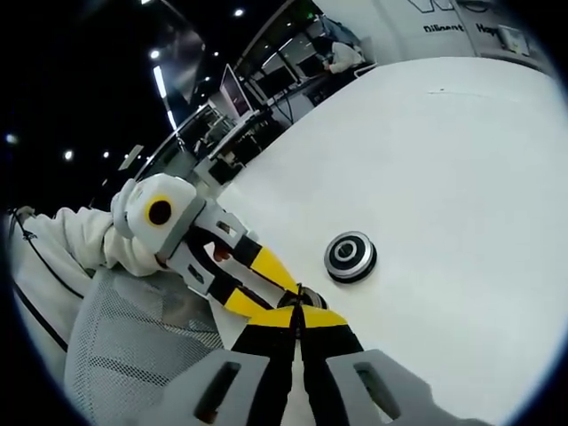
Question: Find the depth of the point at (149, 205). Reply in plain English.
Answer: I'd estimate 0.122 m.

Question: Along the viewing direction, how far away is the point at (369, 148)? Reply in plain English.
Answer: It's roughly 0.247 m from the lens.

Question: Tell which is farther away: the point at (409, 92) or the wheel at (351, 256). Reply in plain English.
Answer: The point at (409, 92) is further away.

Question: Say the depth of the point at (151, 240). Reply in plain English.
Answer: Its depth is about 0.132 m.

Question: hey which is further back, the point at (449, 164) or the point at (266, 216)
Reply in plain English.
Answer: the point at (266, 216)

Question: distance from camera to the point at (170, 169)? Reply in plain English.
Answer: The point at (170, 169) sits about 3.776 m away.

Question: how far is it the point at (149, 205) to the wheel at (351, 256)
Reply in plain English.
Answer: It comes to 0.167 m.

